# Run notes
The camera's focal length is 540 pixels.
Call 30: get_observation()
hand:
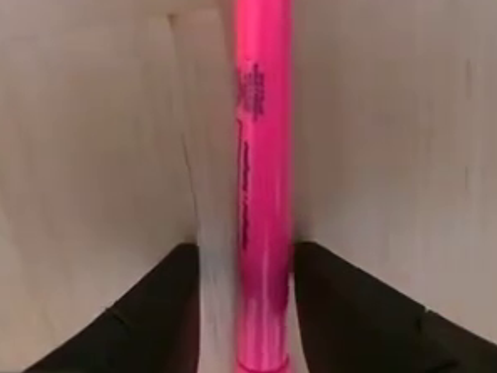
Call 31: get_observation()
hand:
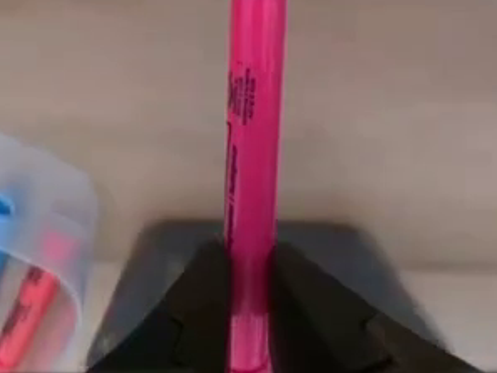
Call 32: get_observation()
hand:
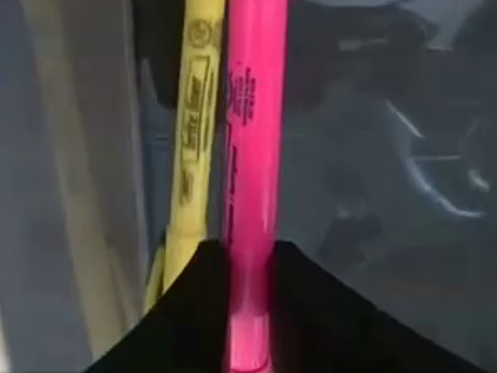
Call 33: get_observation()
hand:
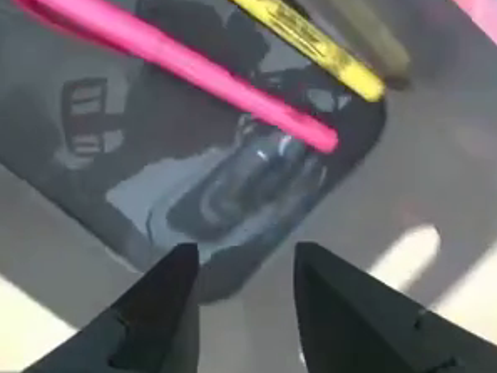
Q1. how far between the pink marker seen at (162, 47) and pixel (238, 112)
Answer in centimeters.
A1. approx 4.0 centimetres

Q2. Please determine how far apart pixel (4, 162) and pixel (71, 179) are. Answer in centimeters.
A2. Around 2.6 centimetres, point to point.

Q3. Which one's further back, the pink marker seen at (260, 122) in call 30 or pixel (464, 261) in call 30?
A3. That would be pixel (464, 261) in call 30.

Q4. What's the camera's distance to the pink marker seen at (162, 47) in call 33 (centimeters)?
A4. 18.8 centimetres.

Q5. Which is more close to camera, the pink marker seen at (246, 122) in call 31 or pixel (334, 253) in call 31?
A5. The pink marker seen at (246, 122) in call 31 is the nearer one.

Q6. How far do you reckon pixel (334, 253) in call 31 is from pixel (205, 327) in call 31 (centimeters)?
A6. ~19.4 centimetres

